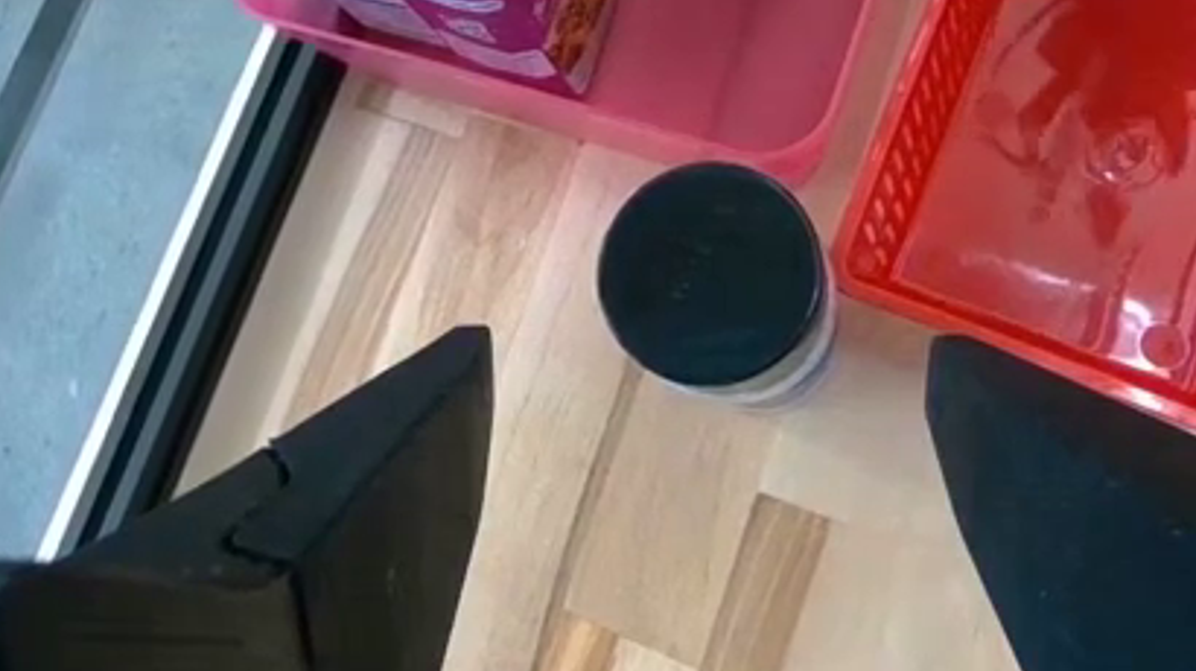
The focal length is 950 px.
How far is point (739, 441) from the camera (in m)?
0.284
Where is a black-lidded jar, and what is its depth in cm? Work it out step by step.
Location: (713, 278)
Endpoints: (692, 392), (748, 166)
Size in the image = √((748 - 692)² + (392 - 166)²) = 233 px
True size ≈ 4.5 cm
Depth = focal length × true size / size in the image = 950 × 4.5 / 233 = 18.3 cm
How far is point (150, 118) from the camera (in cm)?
136.1
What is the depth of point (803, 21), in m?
0.310
